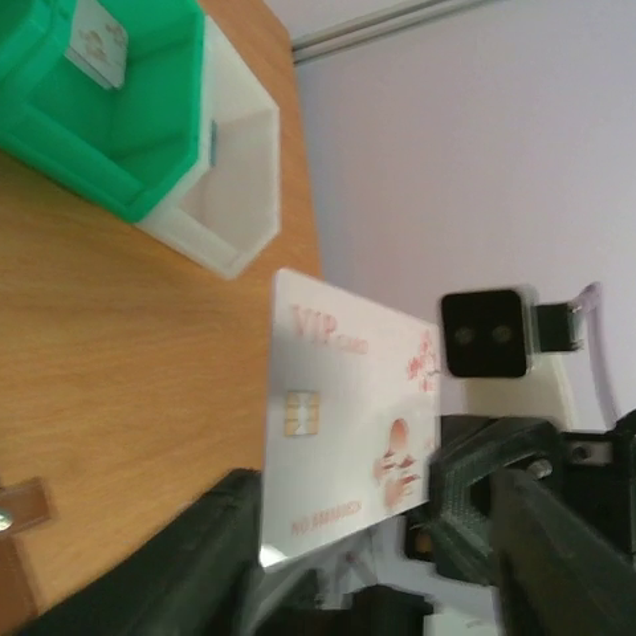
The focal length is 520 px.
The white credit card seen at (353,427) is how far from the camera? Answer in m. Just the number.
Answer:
0.118
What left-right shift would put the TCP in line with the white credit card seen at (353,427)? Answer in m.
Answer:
left 0.006
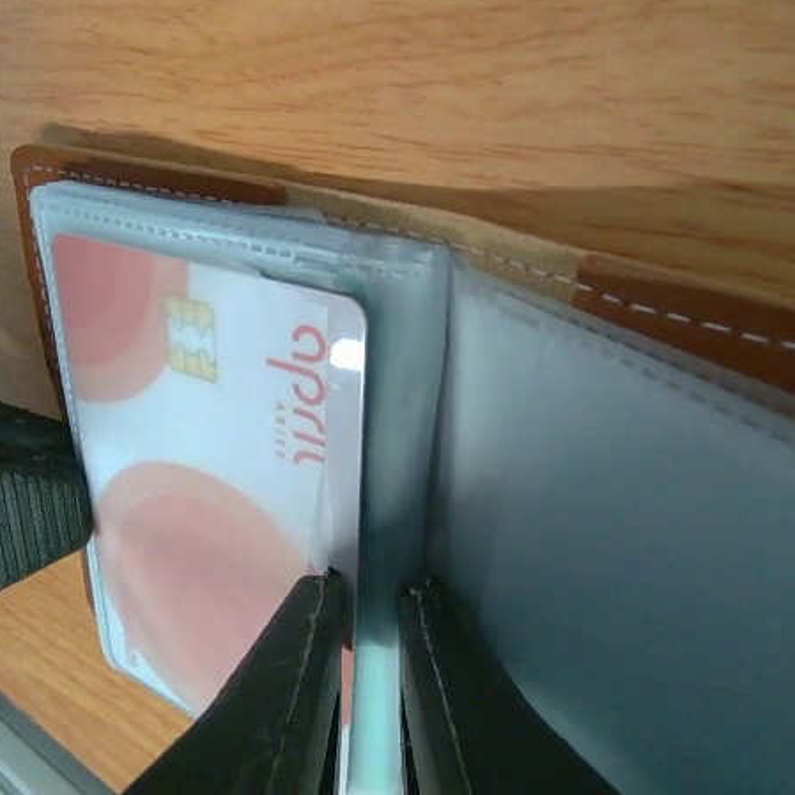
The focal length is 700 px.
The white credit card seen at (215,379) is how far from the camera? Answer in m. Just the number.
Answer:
0.092
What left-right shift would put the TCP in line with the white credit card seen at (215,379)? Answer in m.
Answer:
left 0.020
